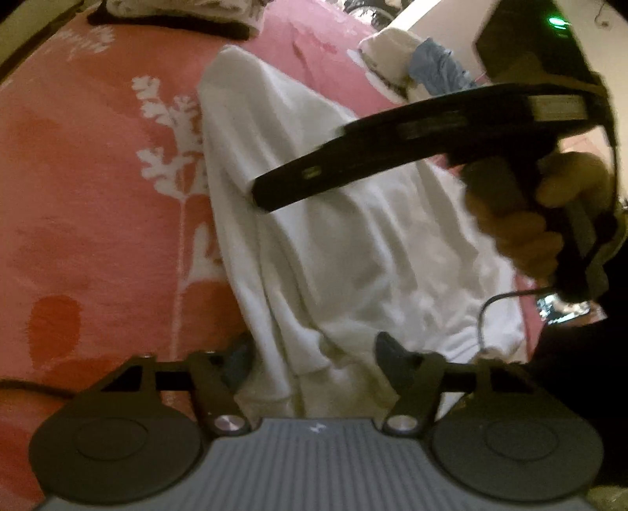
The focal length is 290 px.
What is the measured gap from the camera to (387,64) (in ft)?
1.654

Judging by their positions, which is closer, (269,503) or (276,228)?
(269,503)

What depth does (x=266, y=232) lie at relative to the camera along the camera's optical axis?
0.169m

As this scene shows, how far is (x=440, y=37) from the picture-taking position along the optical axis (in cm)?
132.0

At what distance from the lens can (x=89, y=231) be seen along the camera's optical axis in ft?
0.457

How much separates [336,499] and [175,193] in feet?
0.624

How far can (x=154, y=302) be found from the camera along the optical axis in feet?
0.502

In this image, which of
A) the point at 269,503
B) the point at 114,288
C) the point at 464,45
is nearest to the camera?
the point at 269,503

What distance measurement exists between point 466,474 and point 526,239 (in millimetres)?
142

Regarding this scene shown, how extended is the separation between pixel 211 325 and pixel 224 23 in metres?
0.341

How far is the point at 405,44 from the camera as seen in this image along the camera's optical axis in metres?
0.476

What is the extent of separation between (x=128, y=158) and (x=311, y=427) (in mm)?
201

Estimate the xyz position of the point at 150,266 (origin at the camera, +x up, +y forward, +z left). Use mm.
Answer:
(-2, 157, 100)

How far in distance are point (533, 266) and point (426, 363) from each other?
0.356ft

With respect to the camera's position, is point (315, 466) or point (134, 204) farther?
point (134, 204)

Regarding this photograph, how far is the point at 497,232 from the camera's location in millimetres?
140

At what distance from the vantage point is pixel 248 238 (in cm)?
16.7

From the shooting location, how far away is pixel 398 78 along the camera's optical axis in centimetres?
51.6

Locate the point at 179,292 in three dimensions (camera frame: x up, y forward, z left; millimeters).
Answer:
(-17, 161, 81)

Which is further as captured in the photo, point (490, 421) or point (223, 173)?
point (223, 173)

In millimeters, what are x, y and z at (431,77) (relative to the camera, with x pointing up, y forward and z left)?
(401, 494, -254)

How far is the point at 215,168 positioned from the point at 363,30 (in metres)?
0.783

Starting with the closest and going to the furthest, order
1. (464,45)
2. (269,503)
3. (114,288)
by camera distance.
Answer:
(269,503)
(114,288)
(464,45)
